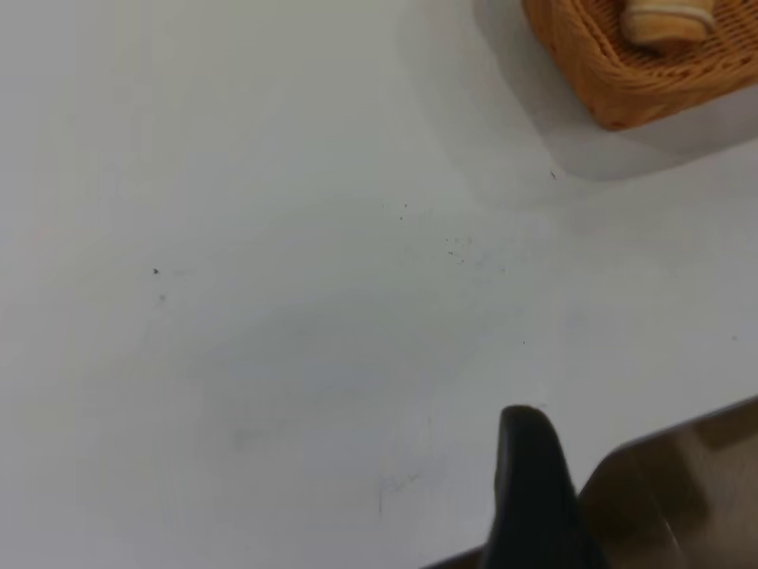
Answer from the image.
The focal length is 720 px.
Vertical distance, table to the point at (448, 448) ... 0.0 centimetres
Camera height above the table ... 42.0 centimetres
